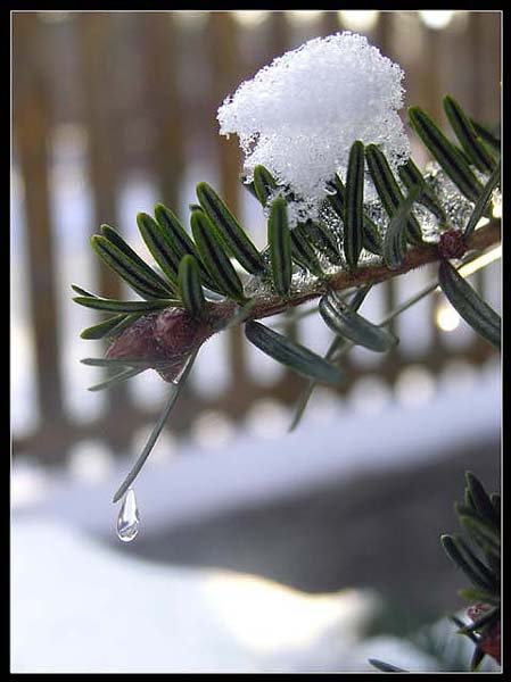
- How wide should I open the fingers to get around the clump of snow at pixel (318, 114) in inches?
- about 1.0 inches
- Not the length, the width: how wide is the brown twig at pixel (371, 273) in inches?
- about 0.1 inches
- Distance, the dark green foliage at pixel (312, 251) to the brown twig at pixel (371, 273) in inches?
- about 0.4 inches
